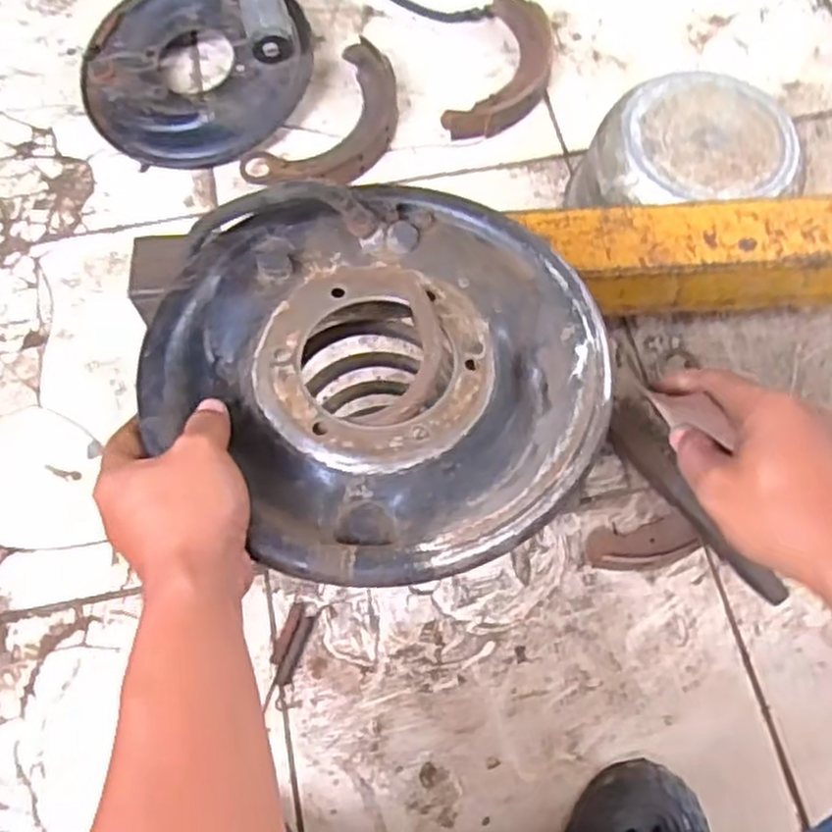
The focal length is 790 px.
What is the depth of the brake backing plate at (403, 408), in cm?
46.5
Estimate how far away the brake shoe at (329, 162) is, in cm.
90.5
